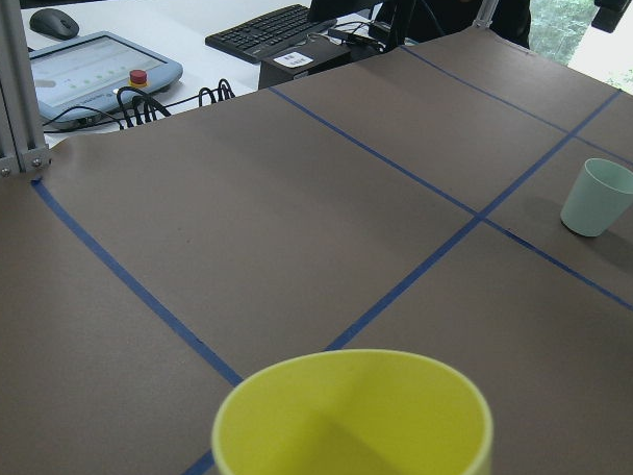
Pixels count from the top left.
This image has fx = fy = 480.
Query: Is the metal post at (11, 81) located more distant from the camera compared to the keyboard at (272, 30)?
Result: No
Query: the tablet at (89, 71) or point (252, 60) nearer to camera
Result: The tablet at (89, 71)
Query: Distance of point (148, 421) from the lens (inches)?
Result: 14.0in
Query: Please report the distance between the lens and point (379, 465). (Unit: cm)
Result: 17.3cm
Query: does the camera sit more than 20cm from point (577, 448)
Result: Yes
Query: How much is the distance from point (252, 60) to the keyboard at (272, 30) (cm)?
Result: 18.2cm
